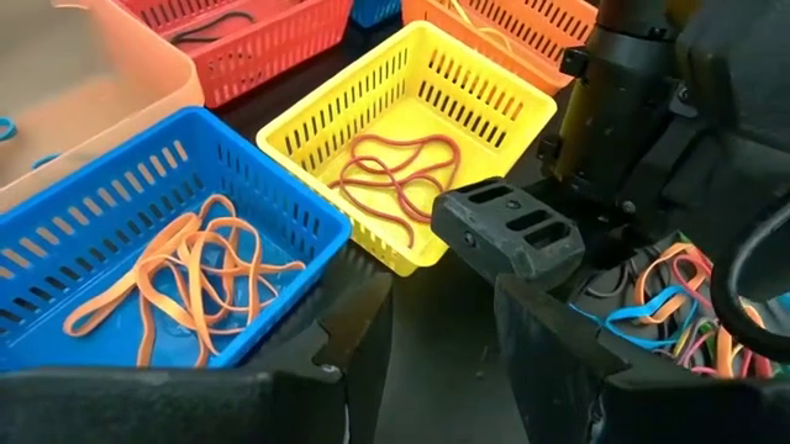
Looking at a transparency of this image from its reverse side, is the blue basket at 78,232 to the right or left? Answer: right
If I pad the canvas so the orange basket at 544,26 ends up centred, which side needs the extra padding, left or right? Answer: right
